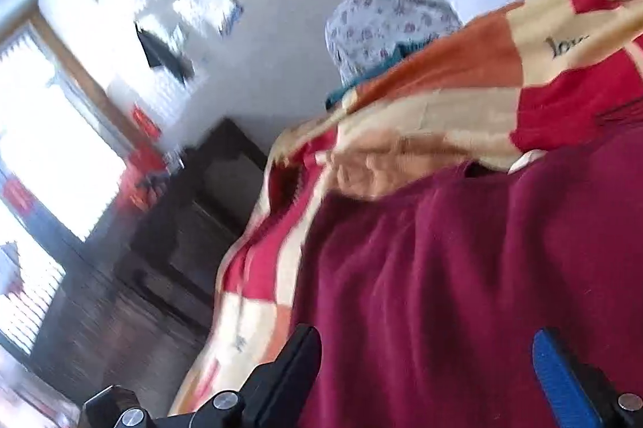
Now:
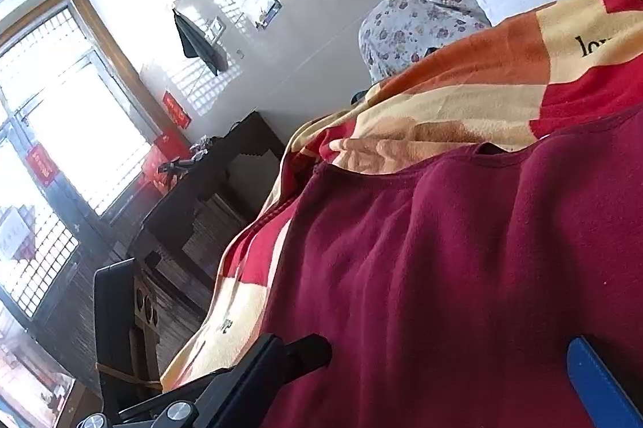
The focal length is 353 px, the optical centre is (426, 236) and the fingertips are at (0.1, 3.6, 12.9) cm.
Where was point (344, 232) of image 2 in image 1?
[354, 253]
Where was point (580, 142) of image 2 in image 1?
[559, 168]
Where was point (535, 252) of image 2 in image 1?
[529, 270]
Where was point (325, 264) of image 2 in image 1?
[338, 282]
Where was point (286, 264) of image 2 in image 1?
[301, 292]
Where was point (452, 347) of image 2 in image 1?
[469, 362]
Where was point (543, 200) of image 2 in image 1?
[532, 222]
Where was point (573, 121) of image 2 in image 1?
[550, 134]
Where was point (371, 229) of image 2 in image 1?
[378, 249]
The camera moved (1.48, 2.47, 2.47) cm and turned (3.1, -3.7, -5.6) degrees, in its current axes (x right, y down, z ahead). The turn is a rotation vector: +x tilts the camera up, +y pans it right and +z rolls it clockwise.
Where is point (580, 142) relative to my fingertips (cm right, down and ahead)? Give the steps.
Same point in image 1: (559, 168)
Lens distortion: too large to triangulate
Depth ≈ 14.1 cm
Right of the camera ≈ 6.8 cm
Down from the camera ≈ -4.1 cm
Offset = (right, down, depth) − fingertips = (6.8, -4.1, 14.1) − (0.1, 3.6, 12.9) = (6.7, -7.7, 1.2) cm
If I closed now, would that point be between the fingertips? no
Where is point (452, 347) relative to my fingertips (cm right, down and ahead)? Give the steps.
Same point in image 1: (469, 362)
Lens distortion: too large to triangulate
Depth ≈ 13.0 cm
Right of the camera ≈ 1.0 cm
Down from the camera ≈ 4.3 cm
Offset = (right, down, depth) − fingertips = (1.0, 4.3, 13.0) − (0.1, 3.6, 12.9) = (0.9, 0.7, 0.1) cm
If I closed now, would that point be between the fingertips? yes
